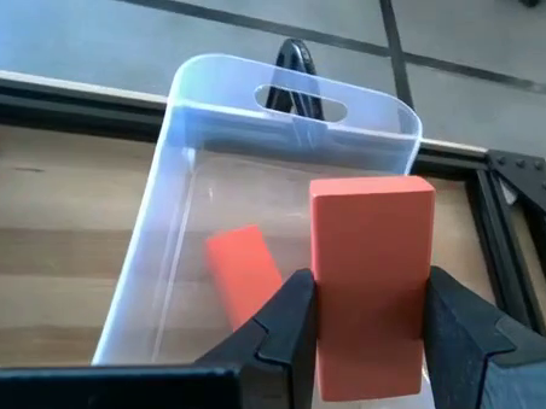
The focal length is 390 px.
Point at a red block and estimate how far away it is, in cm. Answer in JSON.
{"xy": [372, 211], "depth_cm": 9.3}
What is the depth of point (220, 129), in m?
0.26
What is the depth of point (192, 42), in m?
1.51
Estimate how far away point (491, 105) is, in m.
1.97
